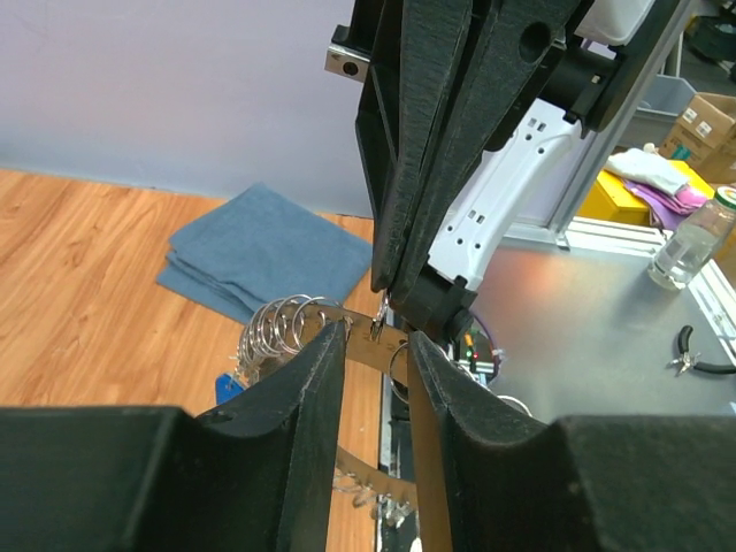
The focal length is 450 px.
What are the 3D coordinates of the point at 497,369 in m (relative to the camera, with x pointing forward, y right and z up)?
(0.577, 0.157, -0.115)

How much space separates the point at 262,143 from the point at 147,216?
0.692 feet

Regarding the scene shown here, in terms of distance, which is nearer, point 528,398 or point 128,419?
point 128,419

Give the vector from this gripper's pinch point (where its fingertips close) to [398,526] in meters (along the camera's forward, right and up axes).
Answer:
(0.287, 0.024, -0.222)

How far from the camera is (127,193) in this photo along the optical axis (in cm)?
70.9

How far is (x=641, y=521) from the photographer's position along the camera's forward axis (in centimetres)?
3.0

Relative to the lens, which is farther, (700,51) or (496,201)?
(700,51)

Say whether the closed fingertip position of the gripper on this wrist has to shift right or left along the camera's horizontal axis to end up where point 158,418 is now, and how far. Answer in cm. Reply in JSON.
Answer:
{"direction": "left", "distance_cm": 1.6}

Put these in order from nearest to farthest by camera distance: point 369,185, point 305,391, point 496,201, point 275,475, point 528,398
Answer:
point 275,475 < point 305,391 < point 369,185 < point 496,201 < point 528,398

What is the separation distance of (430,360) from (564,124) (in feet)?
1.295

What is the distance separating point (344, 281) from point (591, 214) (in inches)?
33.25

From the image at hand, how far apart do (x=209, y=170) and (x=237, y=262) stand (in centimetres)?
24.1

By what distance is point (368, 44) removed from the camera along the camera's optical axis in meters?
0.168

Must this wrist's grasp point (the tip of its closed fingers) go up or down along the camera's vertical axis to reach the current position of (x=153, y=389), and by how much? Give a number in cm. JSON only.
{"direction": "down", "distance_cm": 10.3}

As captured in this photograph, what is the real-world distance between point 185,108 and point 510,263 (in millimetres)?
561

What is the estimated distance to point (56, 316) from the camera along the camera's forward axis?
1.767ft

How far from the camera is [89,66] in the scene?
0.644 meters

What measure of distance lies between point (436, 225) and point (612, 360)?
0.584 metres

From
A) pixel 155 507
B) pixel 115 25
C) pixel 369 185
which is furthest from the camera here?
pixel 115 25

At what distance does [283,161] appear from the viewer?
2.447ft

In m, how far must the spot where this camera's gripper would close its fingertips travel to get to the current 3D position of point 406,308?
0.329

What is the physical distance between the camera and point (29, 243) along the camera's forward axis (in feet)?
2.004

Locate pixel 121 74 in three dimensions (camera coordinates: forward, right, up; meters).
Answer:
(0.650, -0.372, 0.302)

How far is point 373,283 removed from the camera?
141mm

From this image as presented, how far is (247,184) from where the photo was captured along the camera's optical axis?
2.559ft

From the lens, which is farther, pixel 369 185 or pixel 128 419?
pixel 369 185

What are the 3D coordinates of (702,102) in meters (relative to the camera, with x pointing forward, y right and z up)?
(1.330, 0.980, 0.531)
